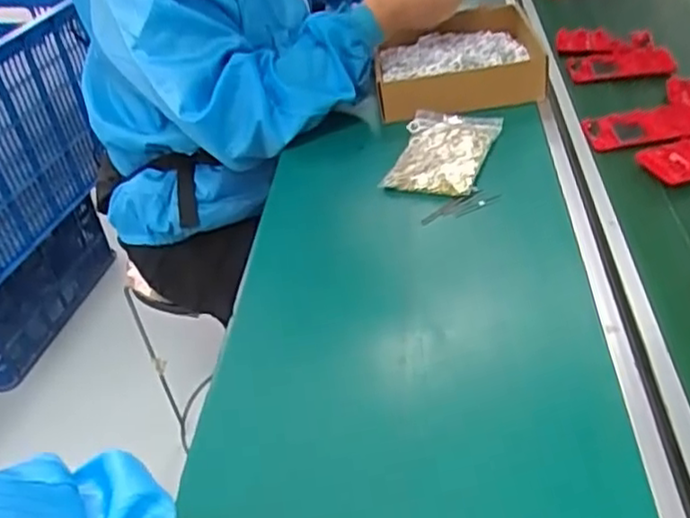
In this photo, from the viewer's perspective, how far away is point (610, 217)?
633 mm

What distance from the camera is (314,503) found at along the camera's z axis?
93.8 cm

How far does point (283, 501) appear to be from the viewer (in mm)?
949

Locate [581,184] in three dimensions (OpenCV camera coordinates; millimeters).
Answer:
(227, -71, 644)

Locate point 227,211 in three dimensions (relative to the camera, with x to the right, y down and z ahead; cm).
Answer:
(-16.6, -6.7, 97.9)

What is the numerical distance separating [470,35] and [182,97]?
1.322ft

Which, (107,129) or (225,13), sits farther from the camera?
(107,129)

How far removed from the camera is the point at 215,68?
0.824 meters

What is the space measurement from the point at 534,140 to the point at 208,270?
503mm

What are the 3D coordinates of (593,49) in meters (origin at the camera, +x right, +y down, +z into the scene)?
(0.339, -0.285, 0.922)

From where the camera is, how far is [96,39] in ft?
2.779

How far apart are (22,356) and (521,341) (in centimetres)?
128.0

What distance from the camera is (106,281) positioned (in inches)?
74.09

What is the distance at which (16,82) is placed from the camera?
1.498 meters

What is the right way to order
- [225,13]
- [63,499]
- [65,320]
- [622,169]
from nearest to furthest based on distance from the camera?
[63,499] → [622,169] → [225,13] → [65,320]

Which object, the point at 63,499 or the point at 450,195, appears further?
the point at 450,195

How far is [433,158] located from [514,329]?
23.4 cm

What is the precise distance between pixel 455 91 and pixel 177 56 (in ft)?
1.051

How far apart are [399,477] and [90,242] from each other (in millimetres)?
1266

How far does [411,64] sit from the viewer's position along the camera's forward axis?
0.896 meters

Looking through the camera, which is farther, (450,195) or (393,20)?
(393,20)

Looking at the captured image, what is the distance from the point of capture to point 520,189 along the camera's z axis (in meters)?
0.694

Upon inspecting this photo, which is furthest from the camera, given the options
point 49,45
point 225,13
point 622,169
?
point 49,45
